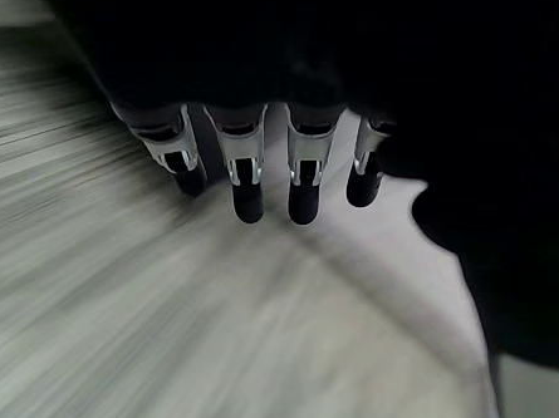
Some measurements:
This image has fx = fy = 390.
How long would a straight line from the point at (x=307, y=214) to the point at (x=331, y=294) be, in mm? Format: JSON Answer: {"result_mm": 750}
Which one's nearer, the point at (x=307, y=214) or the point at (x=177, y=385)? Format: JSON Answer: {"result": "point at (x=307, y=214)"}
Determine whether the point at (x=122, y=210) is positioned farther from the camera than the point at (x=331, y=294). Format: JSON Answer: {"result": false}
